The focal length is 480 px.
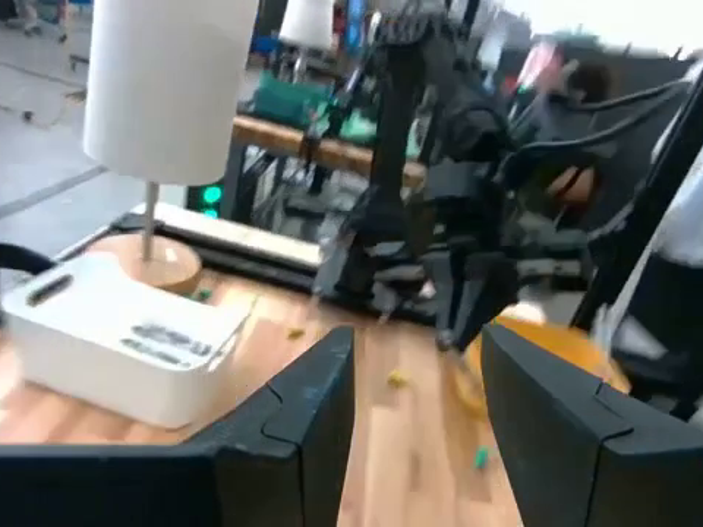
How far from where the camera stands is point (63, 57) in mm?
5362

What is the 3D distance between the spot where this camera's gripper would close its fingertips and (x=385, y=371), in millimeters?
522

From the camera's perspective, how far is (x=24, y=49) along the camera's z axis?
523.9cm

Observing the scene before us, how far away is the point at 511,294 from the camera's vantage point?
1.222ft

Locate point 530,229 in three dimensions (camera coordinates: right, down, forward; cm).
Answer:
(14.2, -2.7, 36.8)

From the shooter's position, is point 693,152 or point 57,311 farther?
point 693,152

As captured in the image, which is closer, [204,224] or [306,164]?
[204,224]

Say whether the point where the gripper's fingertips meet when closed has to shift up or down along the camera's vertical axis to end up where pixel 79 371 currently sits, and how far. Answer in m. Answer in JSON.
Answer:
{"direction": "down", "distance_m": 0.078}

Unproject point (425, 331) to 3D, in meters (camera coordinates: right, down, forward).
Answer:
(0.114, 0.105, 0.724)

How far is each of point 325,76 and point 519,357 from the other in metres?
2.634

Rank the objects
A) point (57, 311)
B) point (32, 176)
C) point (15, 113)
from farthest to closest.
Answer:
point (15, 113) → point (32, 176) → point (57, 311)

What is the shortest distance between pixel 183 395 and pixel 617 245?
58.8cm

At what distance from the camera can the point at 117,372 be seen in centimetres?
43.4

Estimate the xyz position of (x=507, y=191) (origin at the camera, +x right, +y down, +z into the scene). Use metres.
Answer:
(0.133, -0.062, 0.396)

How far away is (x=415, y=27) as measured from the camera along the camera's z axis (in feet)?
1.889

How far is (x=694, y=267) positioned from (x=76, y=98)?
16.376 ft

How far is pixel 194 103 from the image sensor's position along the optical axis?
51.5cm

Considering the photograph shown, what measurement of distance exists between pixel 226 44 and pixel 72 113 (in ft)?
14.218

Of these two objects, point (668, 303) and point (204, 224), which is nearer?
point (204, 224)

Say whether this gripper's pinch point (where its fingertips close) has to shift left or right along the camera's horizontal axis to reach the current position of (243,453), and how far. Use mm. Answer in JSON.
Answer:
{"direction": "left", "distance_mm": 26}

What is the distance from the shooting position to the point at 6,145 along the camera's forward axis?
3.219 metres

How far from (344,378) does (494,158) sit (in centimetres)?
37.3

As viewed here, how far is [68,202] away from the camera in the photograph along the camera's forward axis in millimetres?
2751

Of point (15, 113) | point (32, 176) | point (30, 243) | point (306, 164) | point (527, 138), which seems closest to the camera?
point (527, 138)

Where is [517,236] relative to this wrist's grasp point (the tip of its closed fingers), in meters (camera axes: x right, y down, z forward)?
(0.116, -0.042, 0.263)

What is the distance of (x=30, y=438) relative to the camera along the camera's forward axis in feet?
1.370

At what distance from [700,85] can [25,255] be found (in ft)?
2.765
